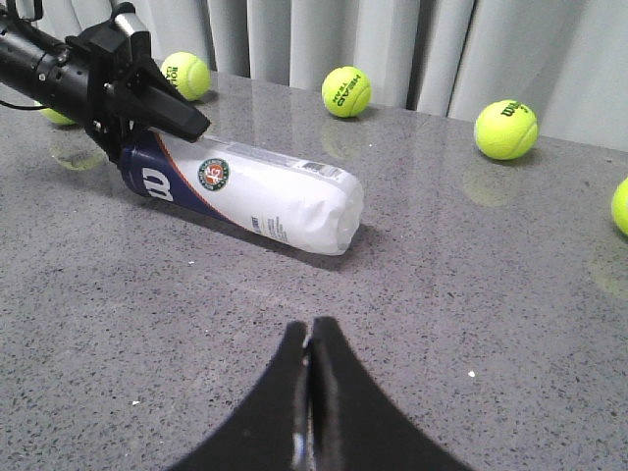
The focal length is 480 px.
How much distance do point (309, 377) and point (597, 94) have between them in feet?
2.123

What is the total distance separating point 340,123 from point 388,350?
0.396 meters

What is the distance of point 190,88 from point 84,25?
15.55 inches

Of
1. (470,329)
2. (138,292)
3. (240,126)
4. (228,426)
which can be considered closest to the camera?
(228,426)

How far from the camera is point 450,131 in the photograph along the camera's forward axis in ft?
2.086

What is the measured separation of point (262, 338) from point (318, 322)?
0.237m

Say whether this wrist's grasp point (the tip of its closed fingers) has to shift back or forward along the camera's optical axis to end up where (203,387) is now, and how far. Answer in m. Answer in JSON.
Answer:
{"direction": "forward", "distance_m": 0.187}

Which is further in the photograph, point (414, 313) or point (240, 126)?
point (240, 126)

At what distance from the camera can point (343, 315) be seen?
0.357m

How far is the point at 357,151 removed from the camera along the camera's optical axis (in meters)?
0.585

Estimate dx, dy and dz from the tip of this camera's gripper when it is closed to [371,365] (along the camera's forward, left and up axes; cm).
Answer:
(20.4, -3.7, -6.1)

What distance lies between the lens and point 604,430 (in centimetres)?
28.5

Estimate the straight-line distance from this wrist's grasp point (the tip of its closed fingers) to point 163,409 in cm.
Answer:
21.1

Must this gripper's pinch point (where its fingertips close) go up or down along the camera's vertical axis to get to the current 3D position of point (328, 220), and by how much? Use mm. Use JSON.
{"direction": "up", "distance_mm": 35}

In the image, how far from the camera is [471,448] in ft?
0.899

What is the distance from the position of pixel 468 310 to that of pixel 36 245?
36.1 cm

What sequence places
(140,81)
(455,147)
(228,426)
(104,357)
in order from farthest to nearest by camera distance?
(455,147) > (140,81) > (104,357) > (228,426)

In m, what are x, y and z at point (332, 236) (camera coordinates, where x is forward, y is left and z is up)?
(0.383, -0.017, -0.010)

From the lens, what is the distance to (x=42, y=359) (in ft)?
1.047

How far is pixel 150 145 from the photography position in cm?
43.2

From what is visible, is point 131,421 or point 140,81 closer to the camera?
point 131,421

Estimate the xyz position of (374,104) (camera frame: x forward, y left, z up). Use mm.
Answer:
(715, -94, 177)

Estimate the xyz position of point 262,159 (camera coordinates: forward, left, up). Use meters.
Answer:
(0.405, 0.041, 0.054)

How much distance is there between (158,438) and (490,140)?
452 mm

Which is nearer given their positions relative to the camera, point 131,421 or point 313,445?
point 313,445

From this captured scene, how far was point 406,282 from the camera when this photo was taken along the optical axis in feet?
1.277

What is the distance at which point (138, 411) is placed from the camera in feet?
0.948
